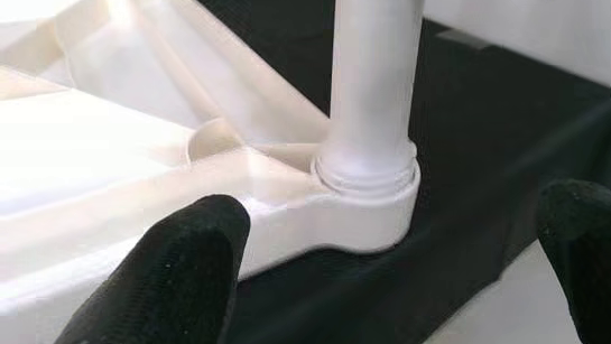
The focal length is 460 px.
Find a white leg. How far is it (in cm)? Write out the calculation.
Location: (367, 155)
Edge pixels: (334, 61), (413, 70)
Apparent span = sqrt((413 - 334)^2 + (70 - 61)^2) = 80 px
Actual span ≈ 3.6 cm
Distance = focal length * actual span / apparent span = 460 * 3.6 / 80 = 20.7 cm
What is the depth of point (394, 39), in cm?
19.2
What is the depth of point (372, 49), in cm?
19.3
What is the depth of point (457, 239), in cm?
27.6
